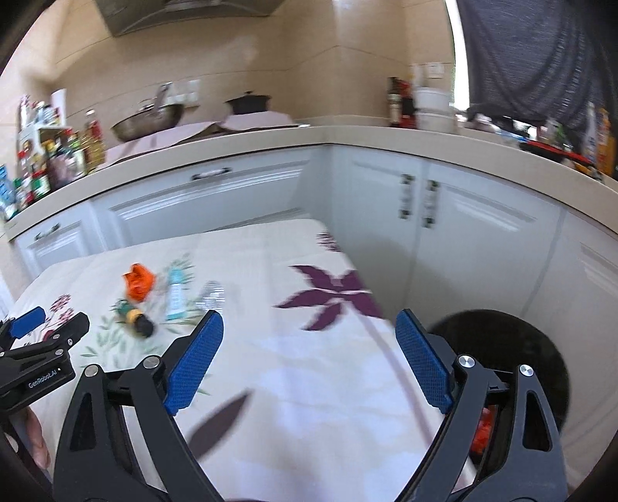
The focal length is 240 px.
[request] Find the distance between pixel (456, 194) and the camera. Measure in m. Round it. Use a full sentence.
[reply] The distance between the lens and pixel (456, 194) is 0.44 m.
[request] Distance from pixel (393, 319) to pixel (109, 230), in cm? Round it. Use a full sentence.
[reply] The straight-line distance between pixel (109, 230) and pixel (393, 319) is 96 cm.
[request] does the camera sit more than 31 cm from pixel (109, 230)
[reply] yes
